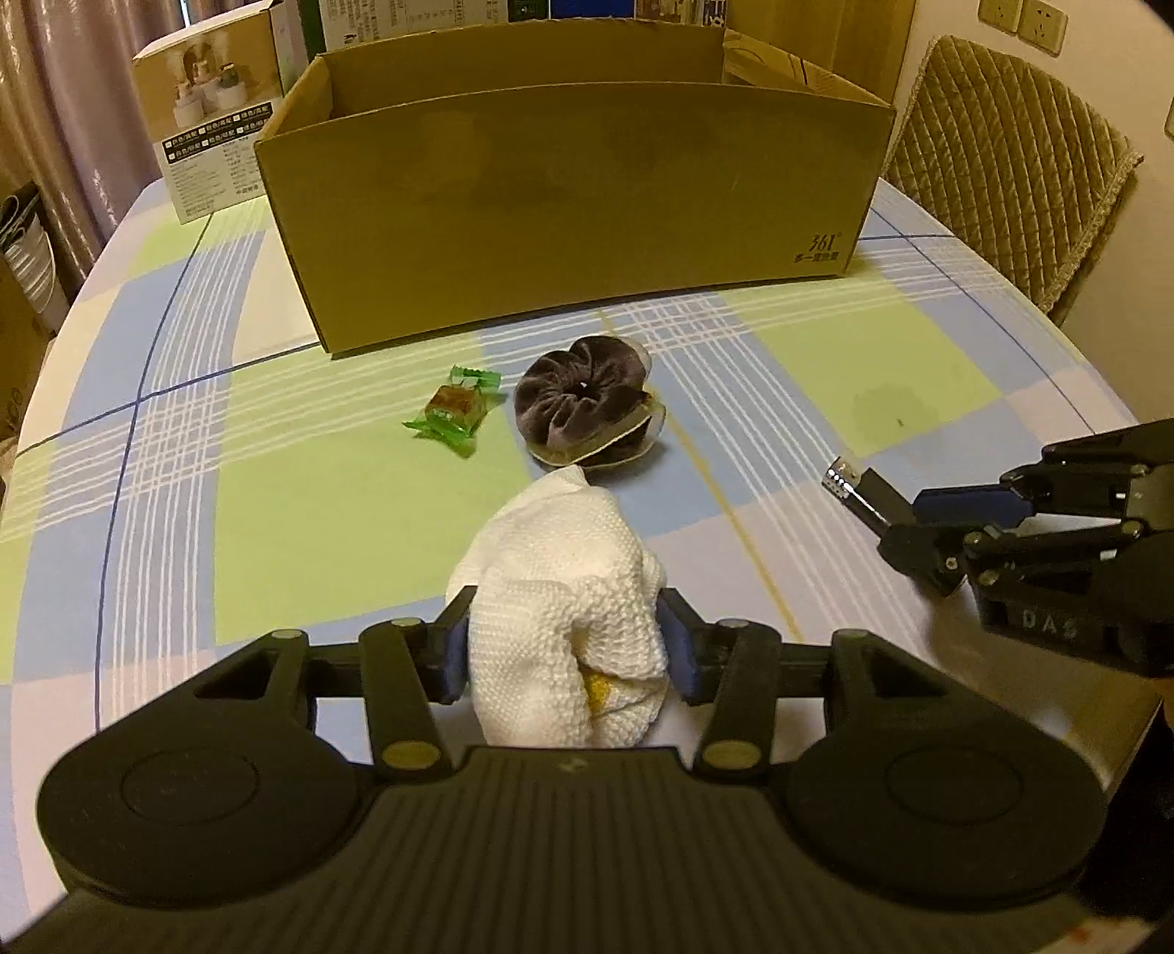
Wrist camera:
The estimated width of the dark velvet scrunchie is 6 cm.
Relative to the camera, the dark velvet scrunchie sits at a depth of 22 cm.
Looking through the camera, the white cloth is about 12 cm away.
